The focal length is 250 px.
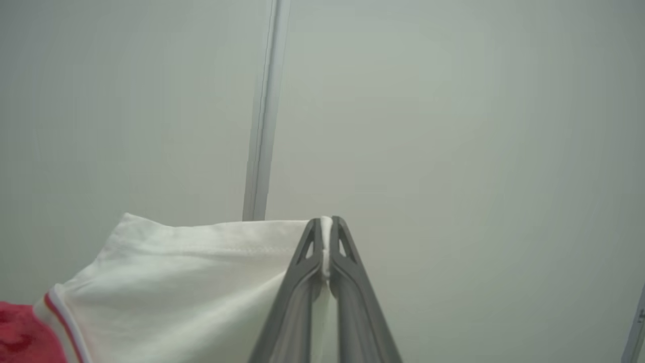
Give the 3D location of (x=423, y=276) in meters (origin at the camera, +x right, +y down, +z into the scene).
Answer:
(0.264, 0.193, 0.624)

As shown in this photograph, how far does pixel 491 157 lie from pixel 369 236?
36.0 centimetres

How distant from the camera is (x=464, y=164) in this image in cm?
61.0

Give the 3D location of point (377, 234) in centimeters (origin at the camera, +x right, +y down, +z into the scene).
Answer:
(14.6, 8.7, 63.0)

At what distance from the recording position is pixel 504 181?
0.604 meters

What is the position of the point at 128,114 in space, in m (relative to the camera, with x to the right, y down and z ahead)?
(-0.528, -0.237, 0.681)

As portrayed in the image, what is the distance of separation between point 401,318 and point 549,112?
2.072 ft

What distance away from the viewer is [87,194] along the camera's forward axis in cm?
69.1

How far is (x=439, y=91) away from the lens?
0.609 metres

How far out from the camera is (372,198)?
2.063ft

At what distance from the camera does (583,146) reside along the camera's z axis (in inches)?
23.01

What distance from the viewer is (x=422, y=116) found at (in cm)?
61.4

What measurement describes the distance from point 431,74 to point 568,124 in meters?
0.364

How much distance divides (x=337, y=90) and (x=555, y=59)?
545mm

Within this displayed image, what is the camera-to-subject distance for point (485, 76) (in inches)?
23.56

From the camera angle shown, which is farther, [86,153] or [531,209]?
[86,153]

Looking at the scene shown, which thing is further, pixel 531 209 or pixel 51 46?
pixel 51 46

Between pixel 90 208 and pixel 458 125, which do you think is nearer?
pixel 458 125

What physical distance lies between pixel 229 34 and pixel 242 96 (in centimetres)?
16.9

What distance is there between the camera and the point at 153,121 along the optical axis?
0.678 metres

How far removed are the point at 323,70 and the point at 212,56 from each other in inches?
12.03
